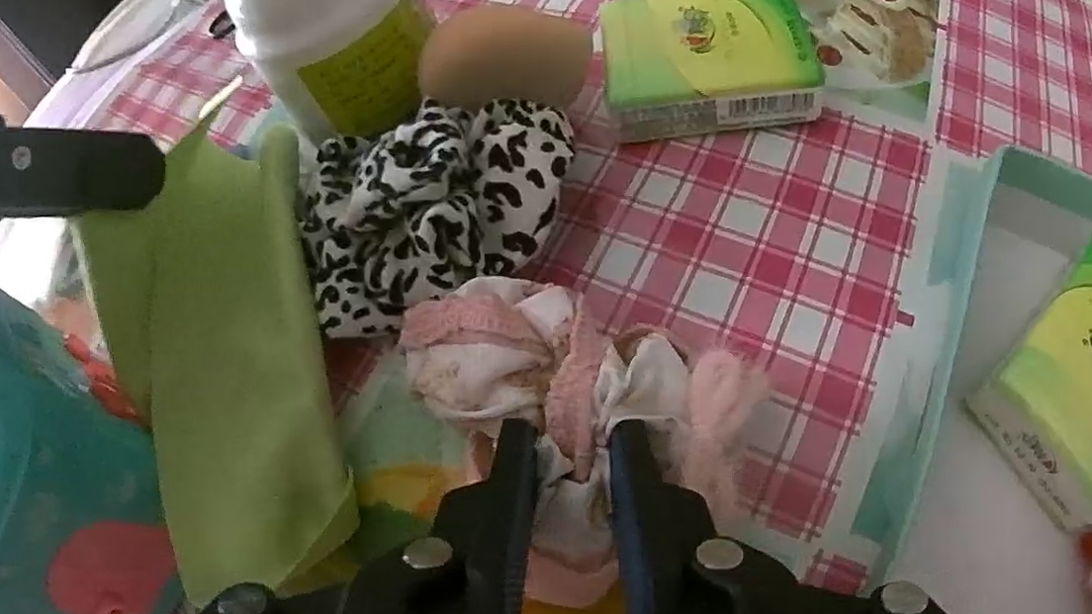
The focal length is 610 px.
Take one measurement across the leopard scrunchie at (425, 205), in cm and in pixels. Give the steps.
True size ≈ 7.8 cm
Edge pixels: (306, 257), (573, 149)
Apparent size = √((573 − 306)² + (257 − 149)²) = 288 px
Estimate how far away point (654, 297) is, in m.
0.158
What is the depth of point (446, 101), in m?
0.159
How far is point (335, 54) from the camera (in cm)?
15.1
